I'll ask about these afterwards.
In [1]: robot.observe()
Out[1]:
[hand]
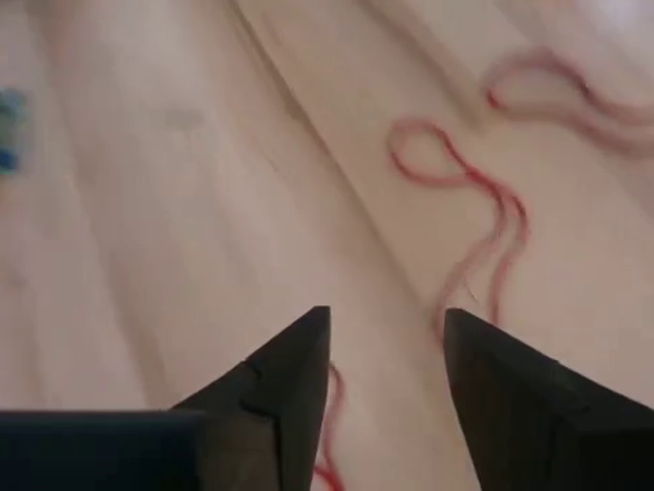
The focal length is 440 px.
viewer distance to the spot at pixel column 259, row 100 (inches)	10.6
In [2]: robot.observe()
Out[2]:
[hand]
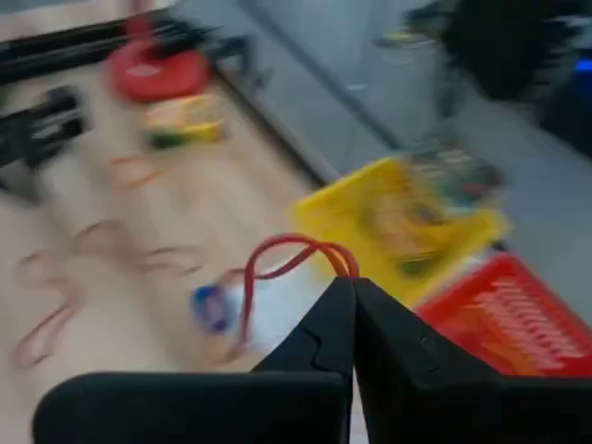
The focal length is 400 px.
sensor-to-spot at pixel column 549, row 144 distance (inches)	79.8
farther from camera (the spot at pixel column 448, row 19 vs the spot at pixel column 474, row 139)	spot at pixel column 448, row 19
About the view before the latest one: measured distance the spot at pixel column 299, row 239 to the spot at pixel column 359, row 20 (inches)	5.9
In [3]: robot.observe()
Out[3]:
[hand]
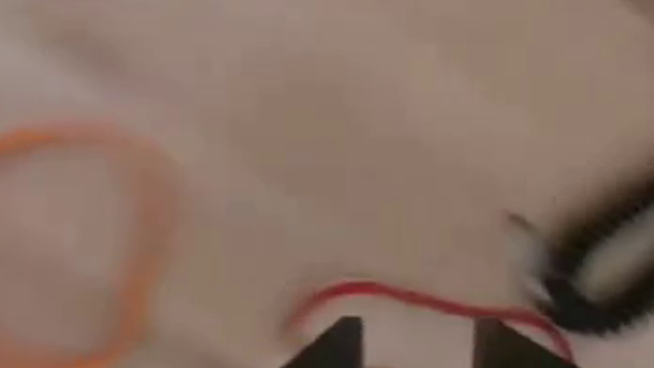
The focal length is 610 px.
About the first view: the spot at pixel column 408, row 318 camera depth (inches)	7.9
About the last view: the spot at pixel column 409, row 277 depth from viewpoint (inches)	6.0
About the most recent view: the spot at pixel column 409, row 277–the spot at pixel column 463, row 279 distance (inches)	0.6
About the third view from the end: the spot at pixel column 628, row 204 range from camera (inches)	7.8
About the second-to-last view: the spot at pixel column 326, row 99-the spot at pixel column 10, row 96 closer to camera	spot at pixel column 10, row 96
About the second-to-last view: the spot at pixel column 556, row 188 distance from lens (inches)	72.5
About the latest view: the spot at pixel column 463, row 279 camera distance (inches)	6.1
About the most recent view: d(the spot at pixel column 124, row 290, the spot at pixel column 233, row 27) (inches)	2.7
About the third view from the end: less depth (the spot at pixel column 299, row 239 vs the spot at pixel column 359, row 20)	spot at pixel column 299, row 239
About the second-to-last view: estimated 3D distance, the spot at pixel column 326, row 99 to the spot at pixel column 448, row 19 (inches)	39.5
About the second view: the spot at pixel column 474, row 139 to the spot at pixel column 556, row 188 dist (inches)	17.9
